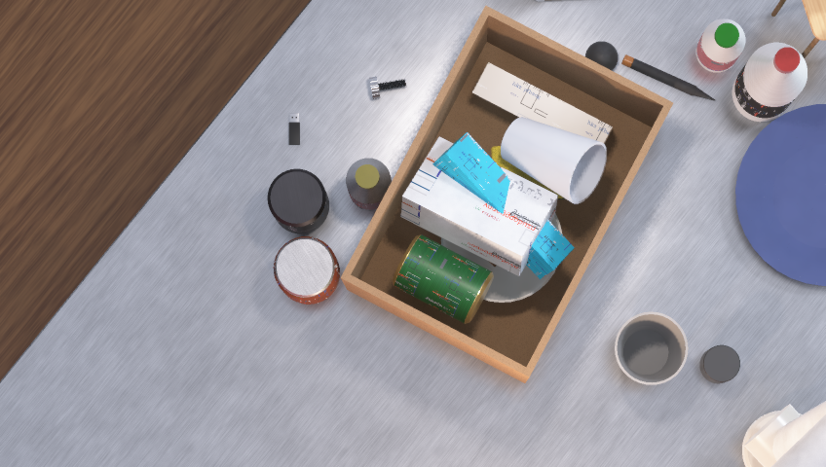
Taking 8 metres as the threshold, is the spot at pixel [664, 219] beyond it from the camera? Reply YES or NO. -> NO
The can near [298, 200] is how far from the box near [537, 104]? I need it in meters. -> 0.33
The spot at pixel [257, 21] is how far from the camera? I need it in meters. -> 4.48
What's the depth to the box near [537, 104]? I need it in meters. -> 3.72
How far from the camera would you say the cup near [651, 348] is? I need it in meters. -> 3.79
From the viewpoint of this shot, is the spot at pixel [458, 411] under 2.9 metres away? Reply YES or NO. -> NO
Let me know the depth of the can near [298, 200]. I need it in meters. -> 3.70
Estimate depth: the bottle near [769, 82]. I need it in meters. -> 3.59
